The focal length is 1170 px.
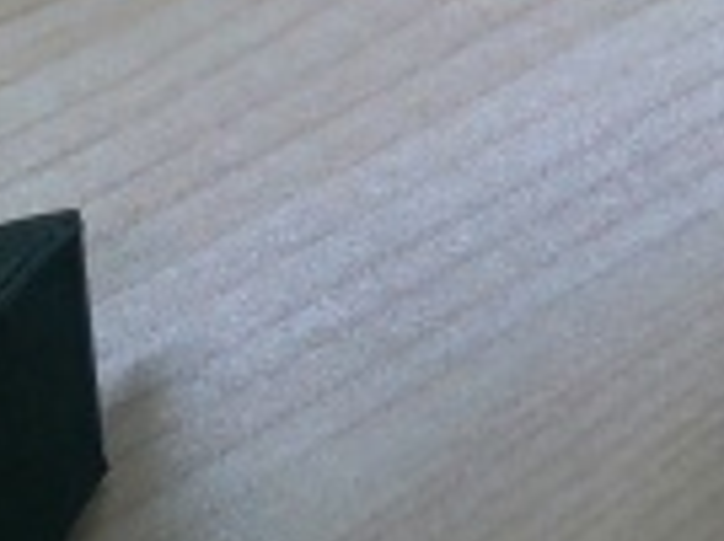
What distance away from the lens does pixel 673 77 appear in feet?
0.391

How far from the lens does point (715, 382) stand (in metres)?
0.105

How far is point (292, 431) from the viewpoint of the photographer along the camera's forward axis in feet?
0.343

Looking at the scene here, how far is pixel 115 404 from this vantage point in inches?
4.18

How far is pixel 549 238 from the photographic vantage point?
0.367ft

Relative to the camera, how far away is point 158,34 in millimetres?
124

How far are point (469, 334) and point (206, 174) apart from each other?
0.101ft

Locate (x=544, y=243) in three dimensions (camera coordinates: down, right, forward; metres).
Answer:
(-0.003, 0.018, 0.112)

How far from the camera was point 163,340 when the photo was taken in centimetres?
10.9

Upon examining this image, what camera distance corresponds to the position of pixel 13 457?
0.253 feet

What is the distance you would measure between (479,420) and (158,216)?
1.45 inches

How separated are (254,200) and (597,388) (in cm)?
3.8

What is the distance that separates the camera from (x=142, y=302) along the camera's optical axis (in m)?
0.110

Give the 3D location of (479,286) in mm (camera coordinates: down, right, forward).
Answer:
(1, 11, 110)

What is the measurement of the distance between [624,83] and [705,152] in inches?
0.44

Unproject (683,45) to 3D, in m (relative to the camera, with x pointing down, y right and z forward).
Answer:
(-0.024, 0.034, 0.121)

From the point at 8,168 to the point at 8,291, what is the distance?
0.044m
